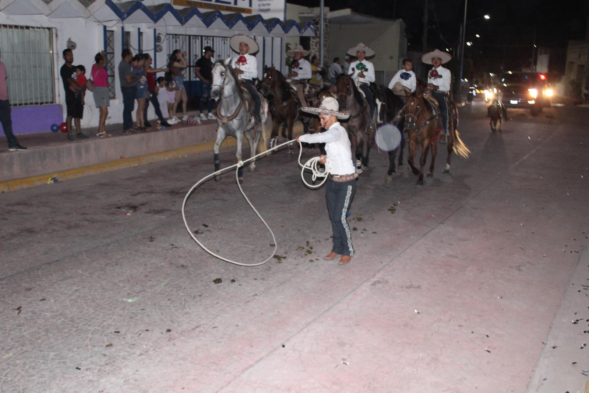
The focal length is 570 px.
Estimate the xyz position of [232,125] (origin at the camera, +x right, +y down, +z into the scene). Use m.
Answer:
(-1.26, -1.43, 11.50)

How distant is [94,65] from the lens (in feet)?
44.3

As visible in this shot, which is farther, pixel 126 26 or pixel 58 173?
pixel 126 26

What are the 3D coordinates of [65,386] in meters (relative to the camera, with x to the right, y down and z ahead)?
(-1.73, 1.43, 4.32)

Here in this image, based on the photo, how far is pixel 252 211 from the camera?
30.6ft

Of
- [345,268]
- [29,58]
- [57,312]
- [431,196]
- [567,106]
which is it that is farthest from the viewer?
[567,106]

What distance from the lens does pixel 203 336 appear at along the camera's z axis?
5.13 meters

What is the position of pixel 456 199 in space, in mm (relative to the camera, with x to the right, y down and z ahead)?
(2977, 57, 10484)

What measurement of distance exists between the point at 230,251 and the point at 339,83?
18.0ft

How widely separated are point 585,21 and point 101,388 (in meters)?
70.8

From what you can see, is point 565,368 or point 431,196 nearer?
point 565,368

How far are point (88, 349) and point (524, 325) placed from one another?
13.1 feet

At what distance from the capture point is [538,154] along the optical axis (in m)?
15.8

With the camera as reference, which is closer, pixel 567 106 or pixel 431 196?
pixel 431 196

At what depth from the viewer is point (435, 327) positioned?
17.7ft

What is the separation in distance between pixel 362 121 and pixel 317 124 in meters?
1.16

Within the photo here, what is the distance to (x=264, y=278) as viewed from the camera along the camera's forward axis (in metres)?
6.58

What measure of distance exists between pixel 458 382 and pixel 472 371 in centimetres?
24

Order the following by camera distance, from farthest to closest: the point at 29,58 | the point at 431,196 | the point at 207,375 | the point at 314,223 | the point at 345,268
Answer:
the point at 29,58 > the point at 431,196 > the point at 314,223 > the point at 345,268 > the point at 207,375

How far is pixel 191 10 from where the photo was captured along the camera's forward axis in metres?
16.5

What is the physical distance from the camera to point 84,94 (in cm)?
1334

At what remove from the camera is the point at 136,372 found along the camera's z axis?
451 cm

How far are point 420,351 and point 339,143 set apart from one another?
9.15 ft
